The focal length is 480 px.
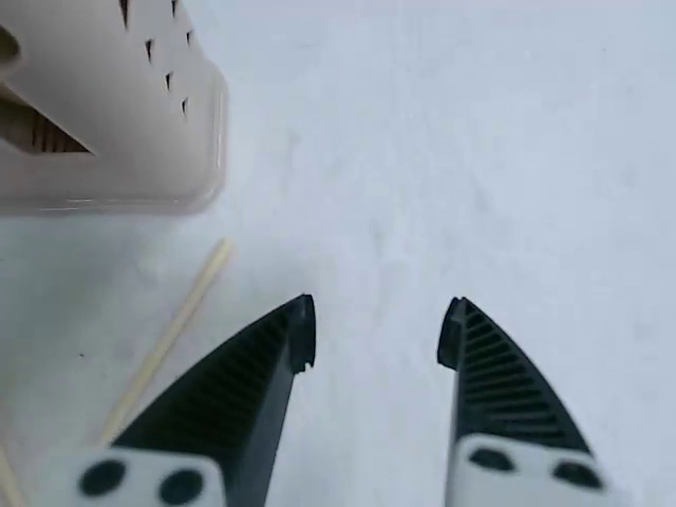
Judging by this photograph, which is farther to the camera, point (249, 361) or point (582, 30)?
point (582, 30)

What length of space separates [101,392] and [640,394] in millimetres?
214

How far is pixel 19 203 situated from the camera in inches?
7.93

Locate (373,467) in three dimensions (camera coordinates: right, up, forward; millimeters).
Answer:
(16, -85, 186)

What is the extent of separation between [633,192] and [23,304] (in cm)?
26.2

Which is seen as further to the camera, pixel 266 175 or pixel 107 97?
pixel 266 175

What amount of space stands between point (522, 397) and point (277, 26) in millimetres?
195

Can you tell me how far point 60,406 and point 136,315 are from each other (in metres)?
0.046

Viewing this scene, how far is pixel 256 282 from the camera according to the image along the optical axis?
202mm

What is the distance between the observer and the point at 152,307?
201mm

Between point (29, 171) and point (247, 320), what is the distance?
0.095m

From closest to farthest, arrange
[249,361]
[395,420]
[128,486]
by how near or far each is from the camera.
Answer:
[128,486]
[249,361]
[395,420]

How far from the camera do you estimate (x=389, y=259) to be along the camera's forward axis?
0.202 metres

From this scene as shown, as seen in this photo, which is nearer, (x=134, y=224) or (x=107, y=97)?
(x=107, y=97)

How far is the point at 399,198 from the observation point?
8.15 inches

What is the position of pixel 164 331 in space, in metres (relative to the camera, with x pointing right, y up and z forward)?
(-0.069, -0.035, 0.199)

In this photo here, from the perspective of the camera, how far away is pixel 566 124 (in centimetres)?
21.1

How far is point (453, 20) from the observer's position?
22.2 centimetres

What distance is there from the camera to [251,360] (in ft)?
0.350

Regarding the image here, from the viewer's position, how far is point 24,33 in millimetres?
93

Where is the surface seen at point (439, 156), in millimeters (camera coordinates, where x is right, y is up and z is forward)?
(47, 39, 210)

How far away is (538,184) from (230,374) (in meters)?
0.161

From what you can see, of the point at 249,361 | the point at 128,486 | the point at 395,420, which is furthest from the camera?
the point at 395,420
